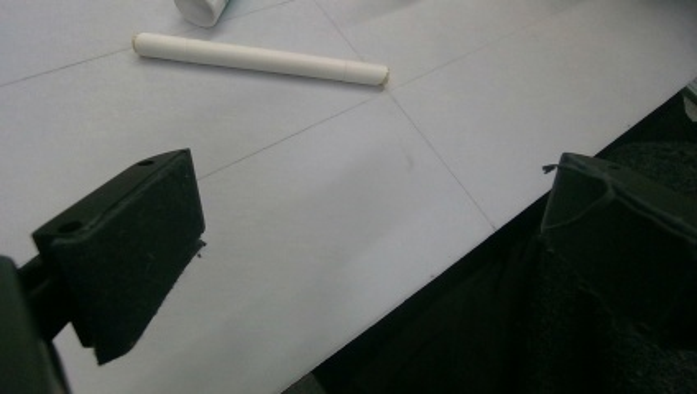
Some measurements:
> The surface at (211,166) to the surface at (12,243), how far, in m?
About 0.088 m.
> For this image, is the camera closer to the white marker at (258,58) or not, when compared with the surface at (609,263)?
No.
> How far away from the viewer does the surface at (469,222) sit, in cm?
About 20.2 cm.
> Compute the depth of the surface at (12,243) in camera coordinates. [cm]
About 15.2 cm.
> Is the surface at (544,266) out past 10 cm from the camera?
Yes.
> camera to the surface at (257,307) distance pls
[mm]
About 162 mm.
